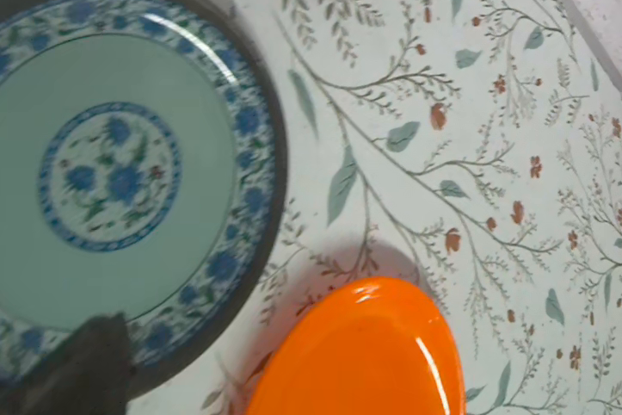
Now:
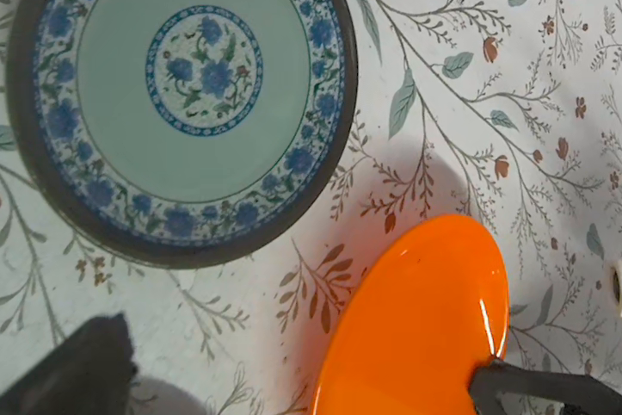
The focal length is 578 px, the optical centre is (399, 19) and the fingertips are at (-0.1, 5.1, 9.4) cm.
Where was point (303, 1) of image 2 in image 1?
[226, 87]
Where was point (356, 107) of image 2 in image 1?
[288, 196]
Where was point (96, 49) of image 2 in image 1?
out of view
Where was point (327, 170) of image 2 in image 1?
[255, 272]
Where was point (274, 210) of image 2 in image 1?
[193, 327]
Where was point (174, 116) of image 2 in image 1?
[72, 233]
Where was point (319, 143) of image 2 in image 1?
[245, 244]
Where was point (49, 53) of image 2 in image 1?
out of view
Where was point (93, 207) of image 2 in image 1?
out of view
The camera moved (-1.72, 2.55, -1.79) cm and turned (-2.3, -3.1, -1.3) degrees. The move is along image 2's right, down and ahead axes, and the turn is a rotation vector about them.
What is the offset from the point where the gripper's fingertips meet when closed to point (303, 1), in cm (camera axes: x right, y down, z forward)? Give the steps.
Same point in image 1: (226, 87)
Lens distortion: small, but non-square pixels can throw off triangulation
Depth by eye ≈ 29.0 cm
Right of the camera = (x − centre x) × depth / focal length = (303 − 399) × 29.0 / 578 = -4.8 cm
Down from the camera = (y − centre y) × depth / focal length = (1 − 19) × 29.0 / 578 = -0.9 cm
Offset = (right, down, depth) − fingertips = (-4.8, -0.9, 29.0) − (-0.1, 5.1, 9.4) = (-4.7, -6.0, 19.6) cm
Between the fingers? no
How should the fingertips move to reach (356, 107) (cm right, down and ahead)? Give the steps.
Same point in image 1: (288, 196)
Lens distortion: small
With the camera's turn undone = (288, 196) rotated by (2.3, 3.1, 1.3) degrees = (318, 167)
Parallax in y = 167 − 107 = 60 px
Pixels from centre = 167 − 19 = 148 px
Depth = (focal length × move down − pixels from centre × move ahead) / parallax = (578 × 2.55 − 148 × (-1.79)) / 60 = (1473.9 − (-264.92)) / 60 = 1738.82 / 60 = 29.0 cm
Right of the camera ≈ -2.1 cm
Down from the camera ≈ 4.1 cm
Offset = (right, down, depth) − fingertips = (-2.1, 4.1, 29.0) − (-0.1, 5.1, 9.4) = (-2.0, -1.0, 19.6) cm
Between the fingers? no
